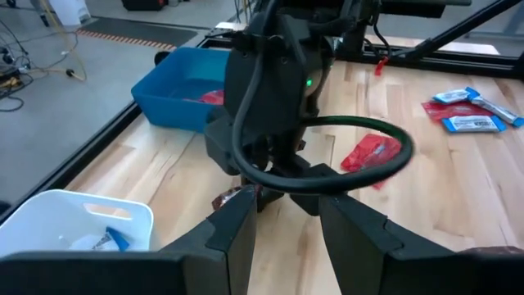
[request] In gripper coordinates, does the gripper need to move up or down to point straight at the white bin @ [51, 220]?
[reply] down
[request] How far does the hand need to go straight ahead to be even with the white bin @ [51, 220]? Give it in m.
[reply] 0.141
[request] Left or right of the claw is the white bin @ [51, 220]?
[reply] left
